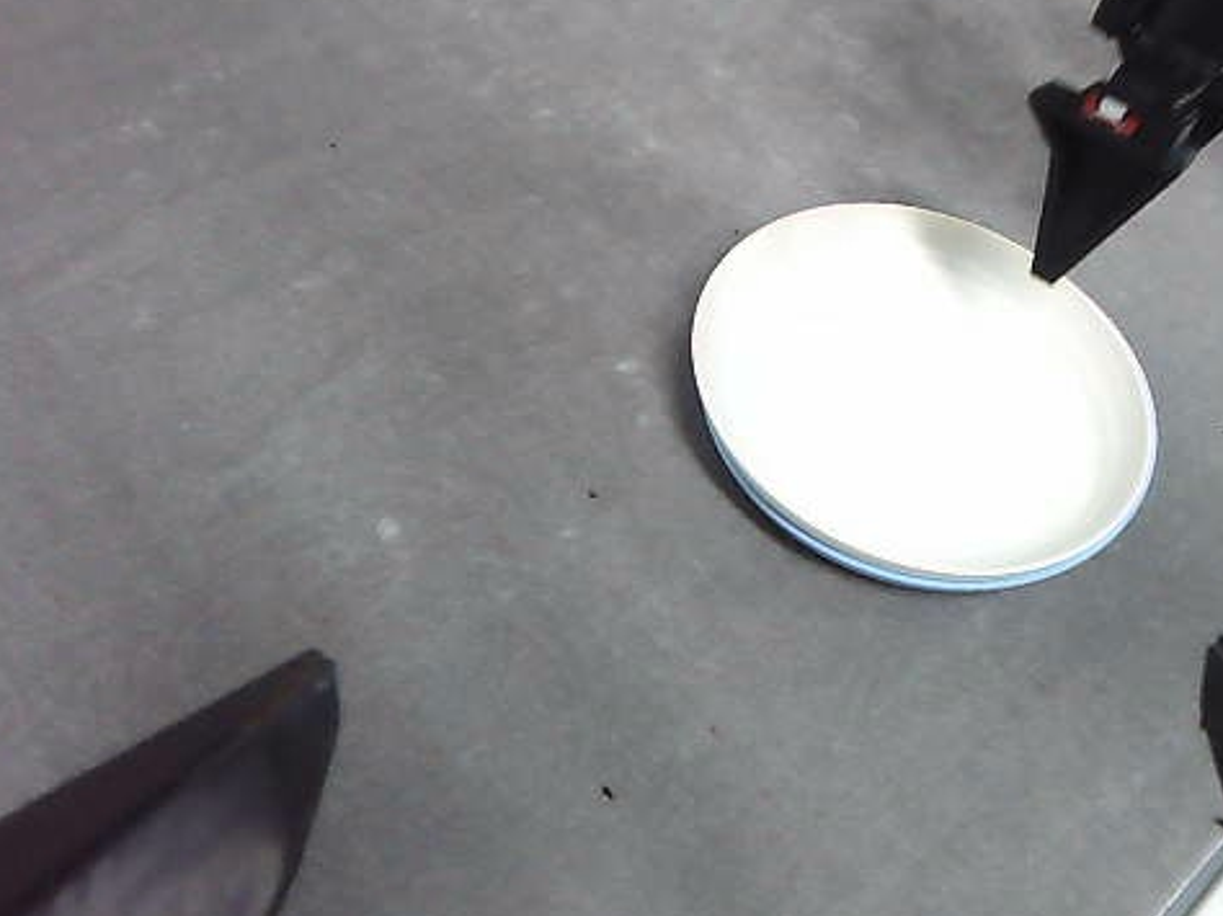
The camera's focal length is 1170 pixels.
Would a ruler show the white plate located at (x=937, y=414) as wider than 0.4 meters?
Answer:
no
